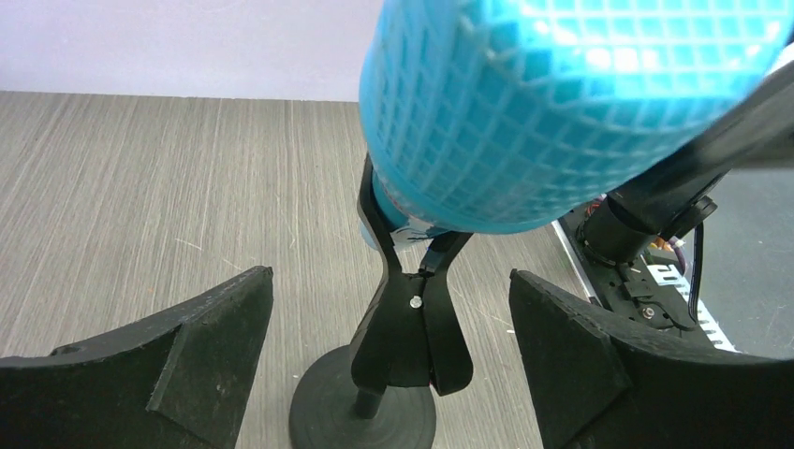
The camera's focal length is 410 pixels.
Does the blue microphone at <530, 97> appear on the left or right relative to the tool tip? right
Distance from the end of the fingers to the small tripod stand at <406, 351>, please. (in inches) Close to 1.2 in.
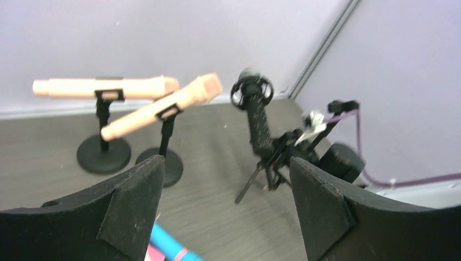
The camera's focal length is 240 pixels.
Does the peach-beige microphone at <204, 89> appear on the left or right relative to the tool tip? left
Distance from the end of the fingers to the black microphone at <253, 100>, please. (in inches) Close to 14.0 in.
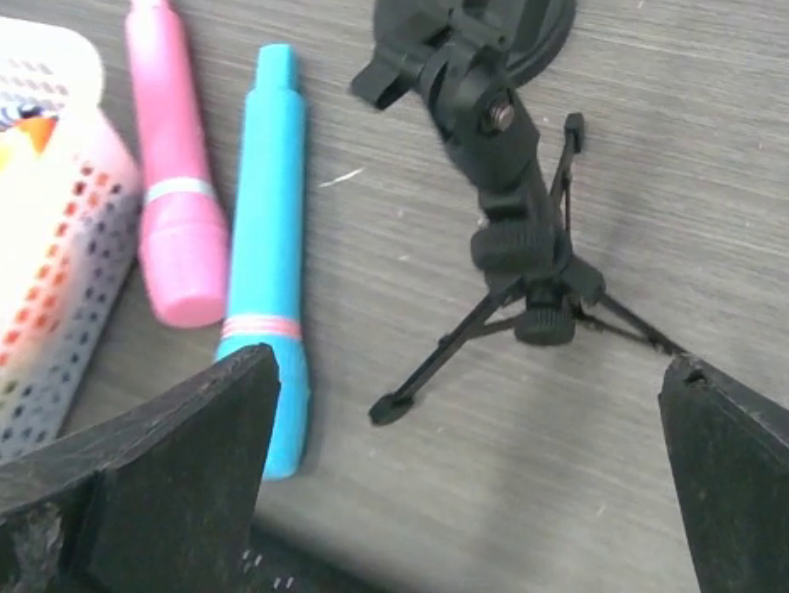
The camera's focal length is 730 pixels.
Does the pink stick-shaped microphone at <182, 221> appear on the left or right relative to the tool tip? left
